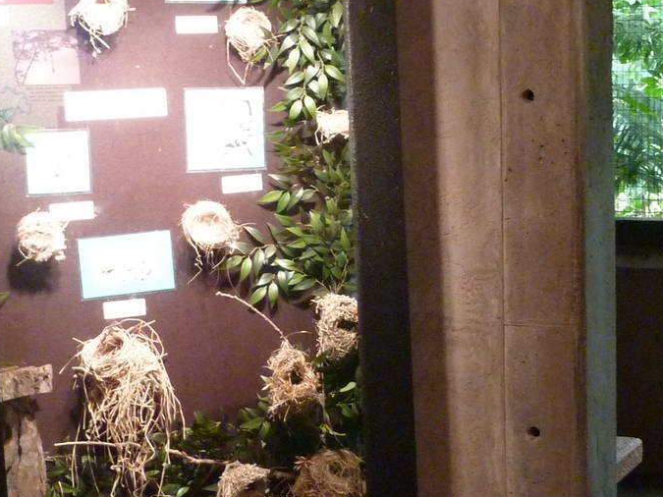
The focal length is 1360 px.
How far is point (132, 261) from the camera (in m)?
3.274
